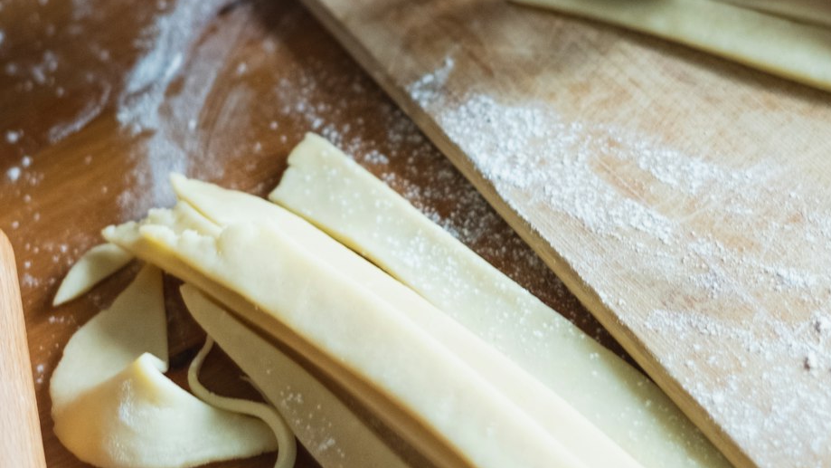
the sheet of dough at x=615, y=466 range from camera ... 60.6 cm
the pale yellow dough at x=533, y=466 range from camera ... 58.9 cm
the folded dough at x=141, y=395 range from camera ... 63.9 cm
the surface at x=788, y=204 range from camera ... 66.9 cm
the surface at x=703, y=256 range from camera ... 66.2 cm
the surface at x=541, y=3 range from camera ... 74.3 cm
